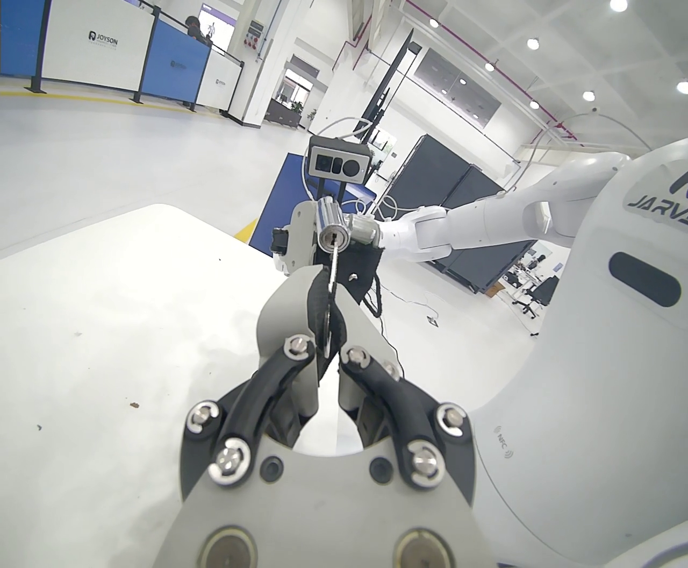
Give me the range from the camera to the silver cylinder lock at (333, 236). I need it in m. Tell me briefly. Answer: 0.17 m.
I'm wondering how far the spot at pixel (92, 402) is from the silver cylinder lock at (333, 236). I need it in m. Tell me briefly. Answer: Close to 0.35 m.
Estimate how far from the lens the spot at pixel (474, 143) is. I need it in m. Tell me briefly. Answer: About 5.59 m.
